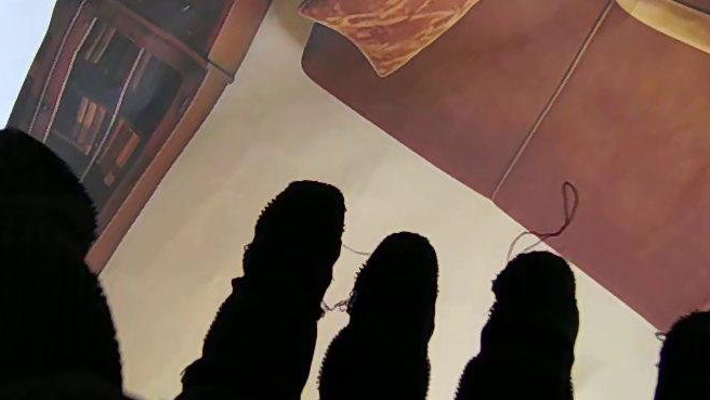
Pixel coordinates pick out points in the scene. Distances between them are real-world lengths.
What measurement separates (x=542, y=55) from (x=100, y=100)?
67.9 centimetres

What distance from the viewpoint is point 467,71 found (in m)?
0.84

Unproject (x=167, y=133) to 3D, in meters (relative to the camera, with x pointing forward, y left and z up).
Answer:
(0.939, 0.310, 0.110)

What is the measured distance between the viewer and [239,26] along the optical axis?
892 mm

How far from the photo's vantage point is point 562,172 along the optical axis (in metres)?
0.76

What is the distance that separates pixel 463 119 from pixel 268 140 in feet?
1.11

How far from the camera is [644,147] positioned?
71.3cm

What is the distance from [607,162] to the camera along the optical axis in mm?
732

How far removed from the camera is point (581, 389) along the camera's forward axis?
738 millimetres

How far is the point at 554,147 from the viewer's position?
30.31 inches

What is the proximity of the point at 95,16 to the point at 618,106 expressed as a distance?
2.550ft

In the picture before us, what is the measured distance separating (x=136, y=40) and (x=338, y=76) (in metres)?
0.33

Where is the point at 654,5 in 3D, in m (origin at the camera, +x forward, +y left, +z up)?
(0.710, -0.324, 0.214)

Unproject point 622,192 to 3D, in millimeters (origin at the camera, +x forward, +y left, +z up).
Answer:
(721, -296, 8)

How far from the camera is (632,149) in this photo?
28.27 inches

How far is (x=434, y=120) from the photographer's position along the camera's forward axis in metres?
0.86

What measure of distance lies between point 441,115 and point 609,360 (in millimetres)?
370

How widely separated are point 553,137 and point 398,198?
0.22 m
